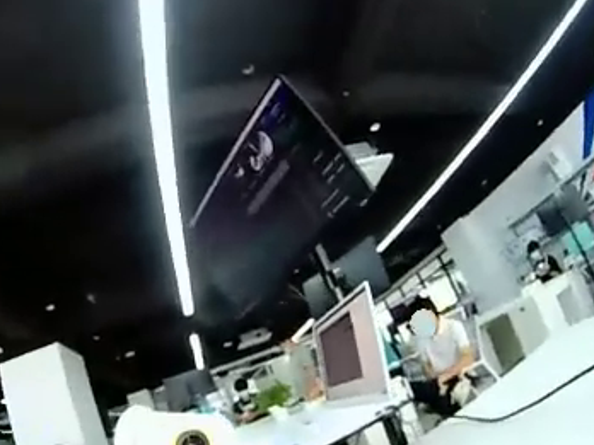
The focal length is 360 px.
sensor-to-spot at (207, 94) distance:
8.9 feet
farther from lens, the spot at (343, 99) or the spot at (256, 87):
The spot at (343, 99)
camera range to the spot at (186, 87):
8.5 feet
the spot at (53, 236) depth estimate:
9.5 feet
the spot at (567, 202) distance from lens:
13.4 feet
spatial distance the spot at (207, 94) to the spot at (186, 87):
0.6 feet
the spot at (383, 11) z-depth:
8.6 feet
